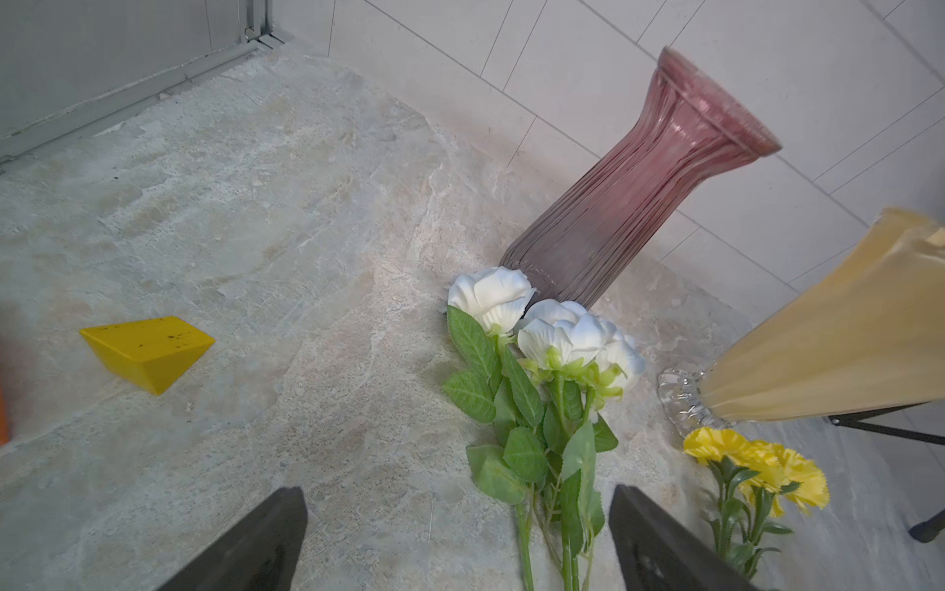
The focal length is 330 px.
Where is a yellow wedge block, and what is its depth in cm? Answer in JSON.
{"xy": [152, 349], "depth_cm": 16.5}
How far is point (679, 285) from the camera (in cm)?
53.2
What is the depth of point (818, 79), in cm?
40.8
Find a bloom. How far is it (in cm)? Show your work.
Location: (490, 294)
Edges: (464, 274), (522, 313)
Size in the image = √((522 - 464)² + (313 - 274)²) = 70 px
Real size ≈ 5.6 cm
Depth = focal length × real size / size in the image = 330 × 5.6 / 70 = 26.4 cm
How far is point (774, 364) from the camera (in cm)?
28.5
